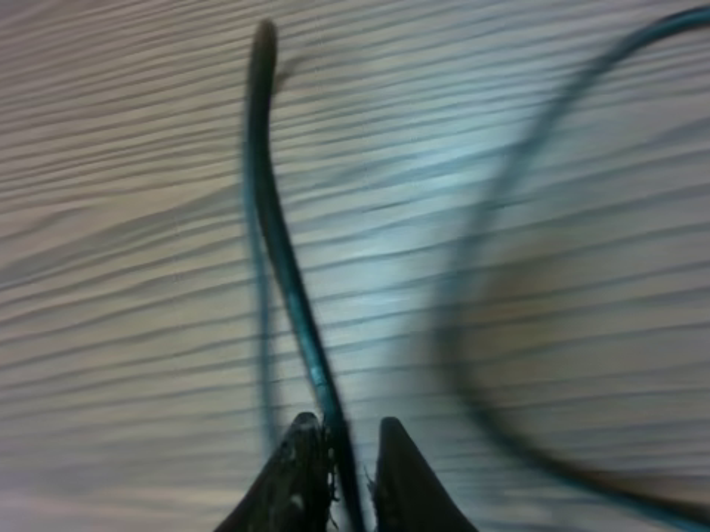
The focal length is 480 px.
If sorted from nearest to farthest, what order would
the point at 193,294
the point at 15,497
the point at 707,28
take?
1. the point at 707,28
2. the point at 193,294
3. the point at 15,497

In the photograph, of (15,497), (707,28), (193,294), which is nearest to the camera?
(707,28)

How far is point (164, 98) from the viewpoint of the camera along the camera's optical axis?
18.5 centimetres

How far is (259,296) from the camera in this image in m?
0.18

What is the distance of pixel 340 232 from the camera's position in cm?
17.3

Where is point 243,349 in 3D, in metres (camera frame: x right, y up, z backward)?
(-0.043, -0.032, -0.184)

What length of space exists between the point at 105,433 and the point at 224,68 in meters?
0.16

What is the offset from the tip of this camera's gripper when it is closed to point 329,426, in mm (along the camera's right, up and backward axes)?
(-10, -25, -83)

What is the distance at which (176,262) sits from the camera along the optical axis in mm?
188

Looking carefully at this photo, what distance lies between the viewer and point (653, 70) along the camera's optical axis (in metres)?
0.15

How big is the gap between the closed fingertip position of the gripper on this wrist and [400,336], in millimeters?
77

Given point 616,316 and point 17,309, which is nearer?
point 616,316

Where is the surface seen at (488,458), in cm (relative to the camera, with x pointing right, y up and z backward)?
(4.6, -6.7, -16.6)

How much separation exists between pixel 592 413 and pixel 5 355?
238 mm

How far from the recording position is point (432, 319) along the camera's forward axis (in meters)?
0.17

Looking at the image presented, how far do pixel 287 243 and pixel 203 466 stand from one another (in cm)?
9.6

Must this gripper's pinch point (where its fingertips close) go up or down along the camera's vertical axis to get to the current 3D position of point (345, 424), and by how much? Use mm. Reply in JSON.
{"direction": "down", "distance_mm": 24}

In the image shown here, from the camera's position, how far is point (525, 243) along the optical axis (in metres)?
0.16

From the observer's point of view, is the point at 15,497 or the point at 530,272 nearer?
the point at 530,272

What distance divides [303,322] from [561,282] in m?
0.09

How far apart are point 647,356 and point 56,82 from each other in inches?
9.60

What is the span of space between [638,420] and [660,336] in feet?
0.09

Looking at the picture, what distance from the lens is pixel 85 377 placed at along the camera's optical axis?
20.2cm

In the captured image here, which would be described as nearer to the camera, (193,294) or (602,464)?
(602,464)

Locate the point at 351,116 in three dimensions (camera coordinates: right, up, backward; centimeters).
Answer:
(-0.1, 5.3, -16.9)

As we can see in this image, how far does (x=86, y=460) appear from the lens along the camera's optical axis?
0.20m

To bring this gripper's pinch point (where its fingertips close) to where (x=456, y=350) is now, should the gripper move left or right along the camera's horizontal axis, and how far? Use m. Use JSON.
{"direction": "right", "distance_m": 0.035}
